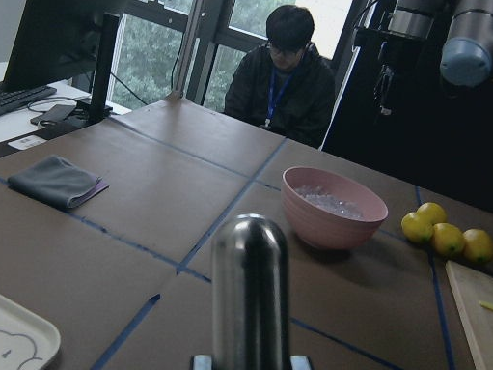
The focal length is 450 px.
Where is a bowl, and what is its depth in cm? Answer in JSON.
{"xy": [329, 214], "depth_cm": 75.0}
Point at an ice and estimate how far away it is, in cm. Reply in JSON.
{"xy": [314, 191], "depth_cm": 92.5}
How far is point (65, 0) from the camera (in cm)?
110.6
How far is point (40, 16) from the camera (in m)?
1.036
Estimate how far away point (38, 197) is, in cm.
74.5
